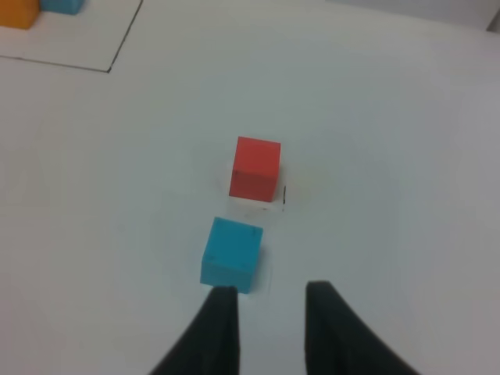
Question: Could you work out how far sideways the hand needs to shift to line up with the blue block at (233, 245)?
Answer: 0.010 m to the left

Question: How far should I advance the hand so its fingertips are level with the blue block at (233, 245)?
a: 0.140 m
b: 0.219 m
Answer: b

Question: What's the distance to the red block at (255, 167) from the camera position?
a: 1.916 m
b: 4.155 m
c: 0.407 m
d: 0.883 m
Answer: c

